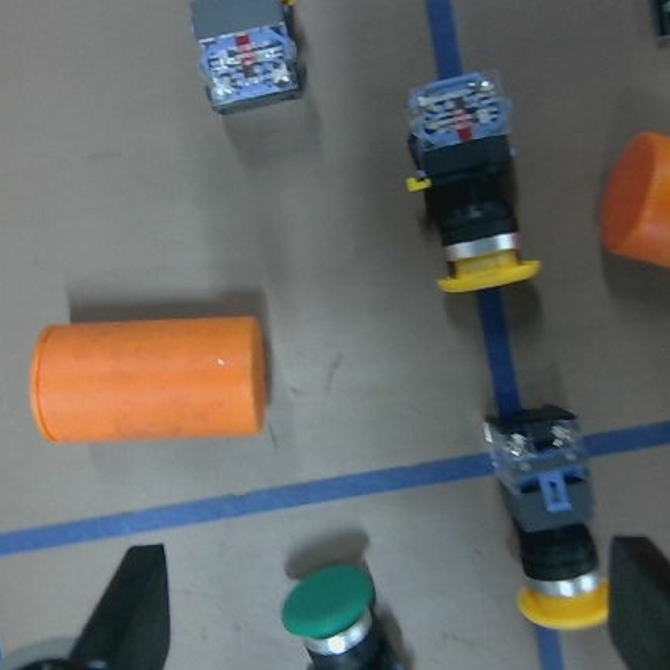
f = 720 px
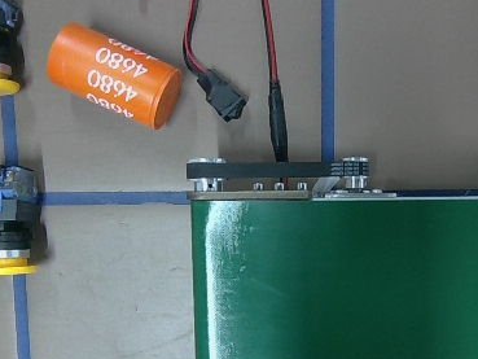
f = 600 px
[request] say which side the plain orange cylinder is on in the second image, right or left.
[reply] left
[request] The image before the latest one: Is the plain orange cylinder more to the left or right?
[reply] left
